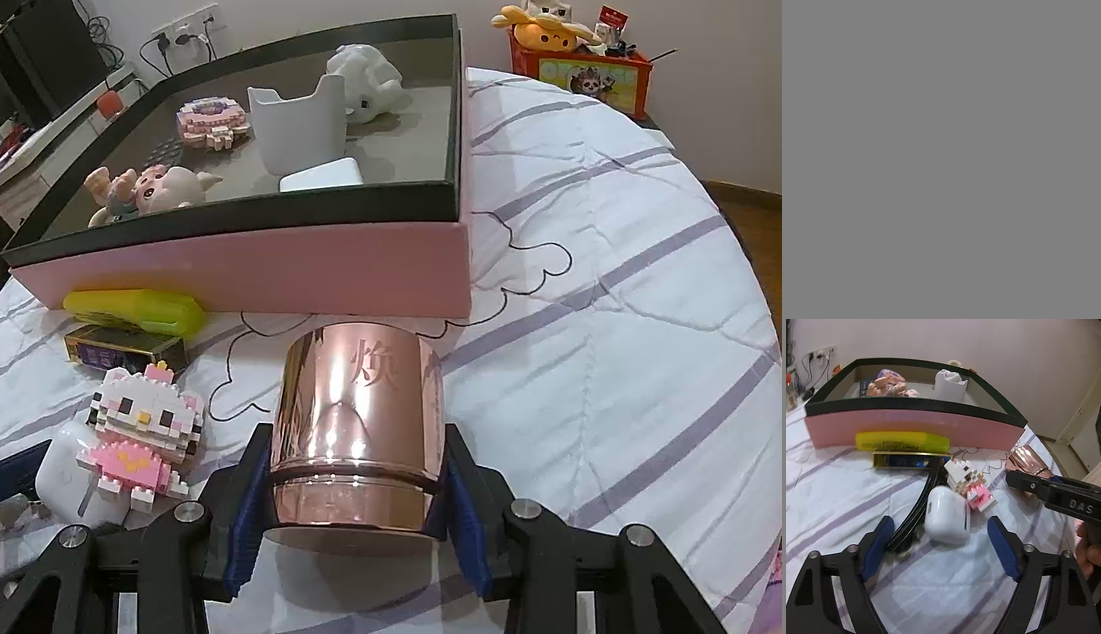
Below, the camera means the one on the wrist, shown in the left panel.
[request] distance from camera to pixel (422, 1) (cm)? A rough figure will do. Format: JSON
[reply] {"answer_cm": 83}
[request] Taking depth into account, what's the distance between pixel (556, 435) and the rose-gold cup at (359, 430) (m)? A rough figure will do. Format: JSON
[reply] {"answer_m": 0.07}
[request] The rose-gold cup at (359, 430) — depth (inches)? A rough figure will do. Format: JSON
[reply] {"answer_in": 3}
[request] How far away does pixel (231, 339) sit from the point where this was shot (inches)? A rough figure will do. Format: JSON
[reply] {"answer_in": 6}
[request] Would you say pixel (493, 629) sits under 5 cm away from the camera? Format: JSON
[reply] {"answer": false}
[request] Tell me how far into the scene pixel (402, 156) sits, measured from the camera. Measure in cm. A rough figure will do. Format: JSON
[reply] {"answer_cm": 22}
